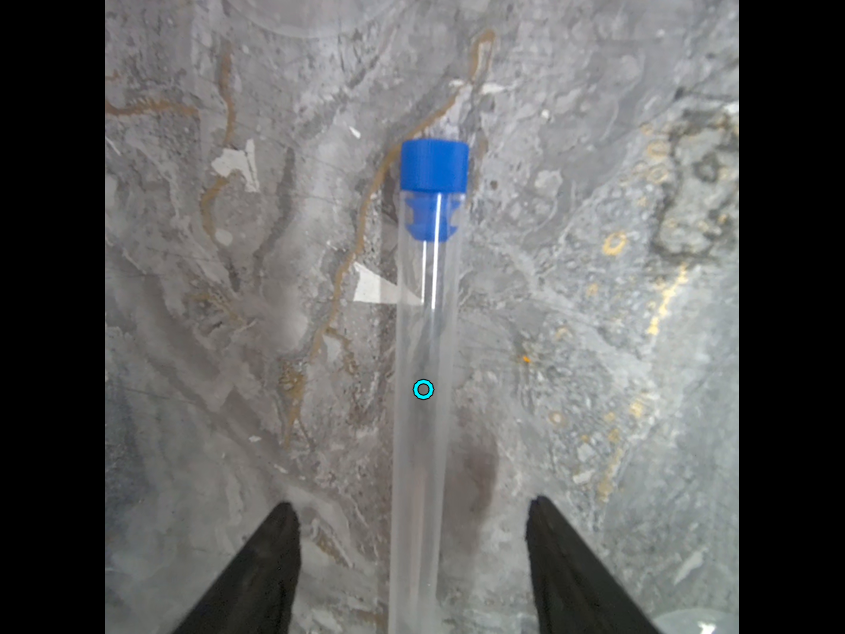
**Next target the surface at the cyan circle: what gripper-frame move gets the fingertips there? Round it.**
Right by 0 cm, then up by 2 cm, then forward by 3 cm

